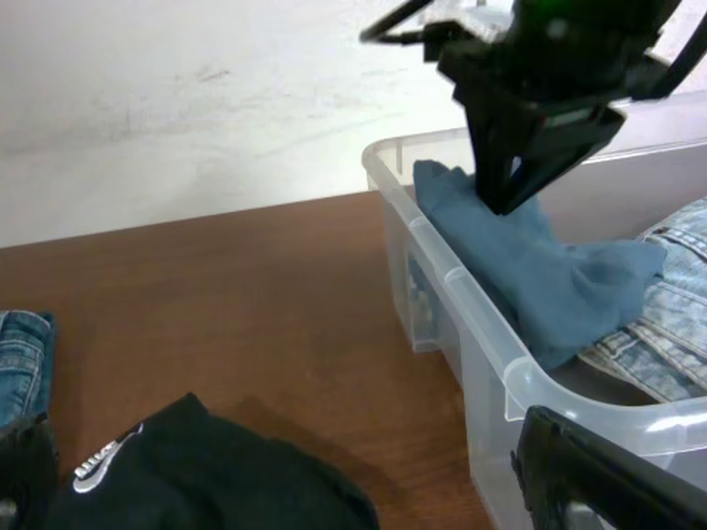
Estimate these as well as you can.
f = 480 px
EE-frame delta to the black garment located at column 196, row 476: 4.7 cm to the left, then 12.6 cm down, then 9.7 cm forward
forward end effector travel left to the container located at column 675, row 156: 29.4 cm
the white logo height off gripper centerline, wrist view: 12.1 cm down
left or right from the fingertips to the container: right
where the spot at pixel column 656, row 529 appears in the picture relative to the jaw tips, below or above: below
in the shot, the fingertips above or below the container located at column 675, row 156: below
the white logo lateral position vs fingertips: 9.7 cm to the left
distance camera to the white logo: 23.3 cm
